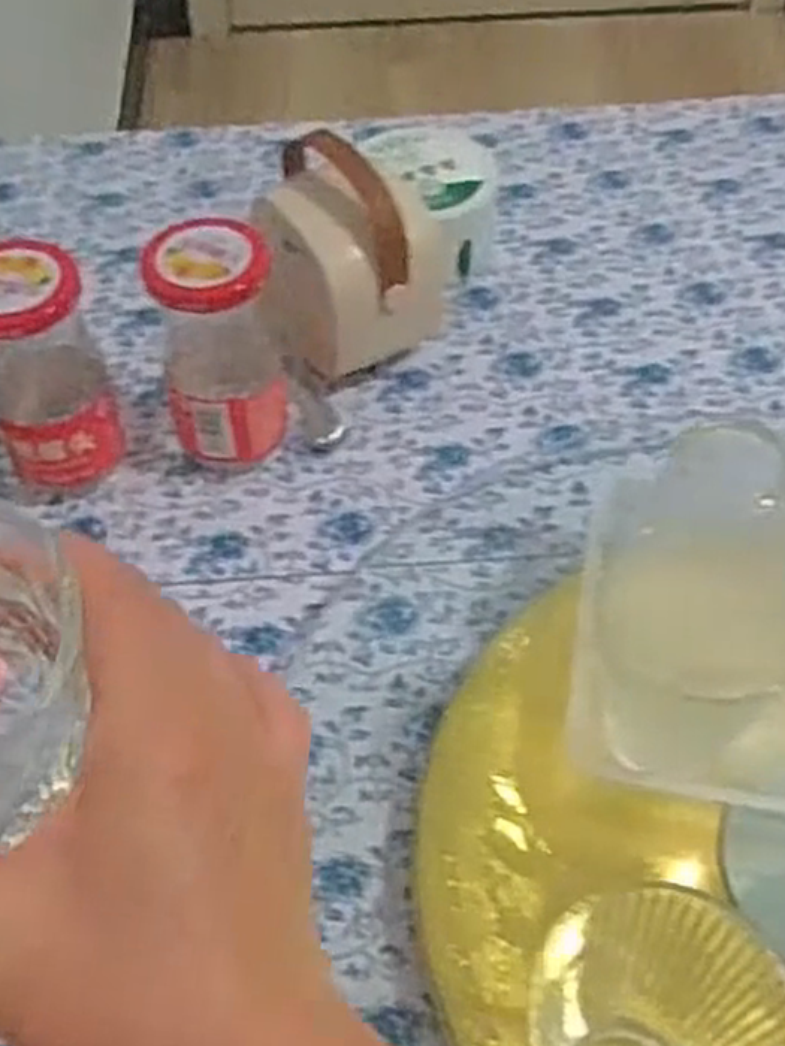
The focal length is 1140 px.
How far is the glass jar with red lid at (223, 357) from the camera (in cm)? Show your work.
Edge pixels: (194, 218), (244, 467)
Actual span ≈ 12.5 cm
Apparent span = √((244 − 194)² + (467 − 218)²) = 254 px
Depth = focal length × actual span / apparent span = 1140 × 12.5 / 254 = 56.1 cm
